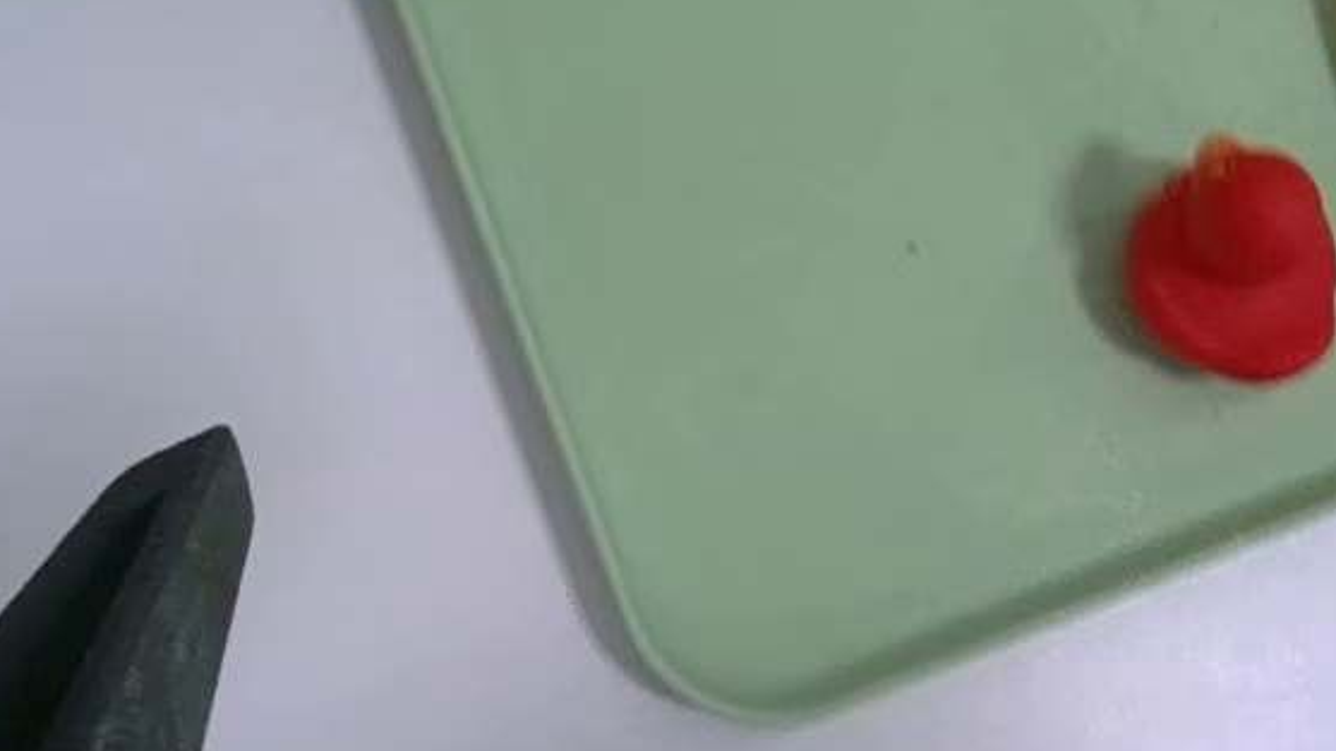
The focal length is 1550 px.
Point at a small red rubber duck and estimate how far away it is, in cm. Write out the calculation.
Location: (1229, 248)
Edge pixels: (1232, 140), (1232, 377)
Apparent size = 377 - 140 = 237 px
True size ~ 5.0 cm
Distance = focal length * true size / apparent size = 1550 * 5.0 / 237 = 32.7 cm
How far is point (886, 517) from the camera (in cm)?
33.8
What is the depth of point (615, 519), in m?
0.329
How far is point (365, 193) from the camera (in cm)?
32.5
